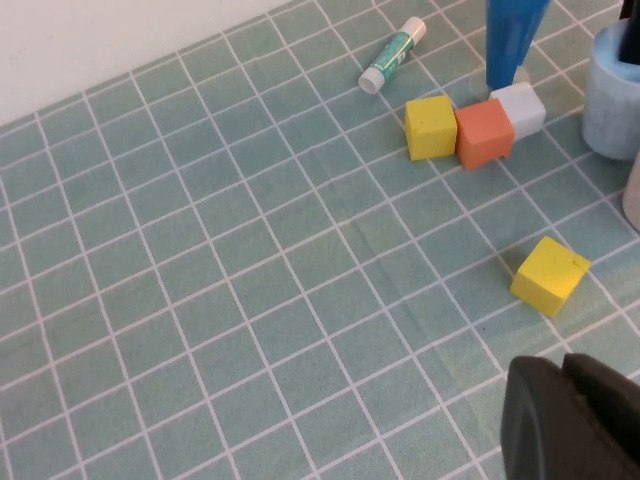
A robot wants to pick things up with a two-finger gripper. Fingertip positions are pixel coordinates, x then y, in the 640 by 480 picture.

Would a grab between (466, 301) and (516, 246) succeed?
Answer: No

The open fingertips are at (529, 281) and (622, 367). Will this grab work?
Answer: No

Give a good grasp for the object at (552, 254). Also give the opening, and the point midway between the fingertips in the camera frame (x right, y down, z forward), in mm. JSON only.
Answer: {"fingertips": [[510, 261], [583, 306]], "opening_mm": 58, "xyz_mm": [160, 26, 438]}

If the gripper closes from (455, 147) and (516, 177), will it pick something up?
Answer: No

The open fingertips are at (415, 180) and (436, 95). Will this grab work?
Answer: Yes

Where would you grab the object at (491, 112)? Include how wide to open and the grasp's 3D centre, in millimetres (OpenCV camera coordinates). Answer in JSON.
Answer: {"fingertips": [[450, 166], [520, 158]], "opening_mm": 55, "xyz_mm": [131, -68, 490]}

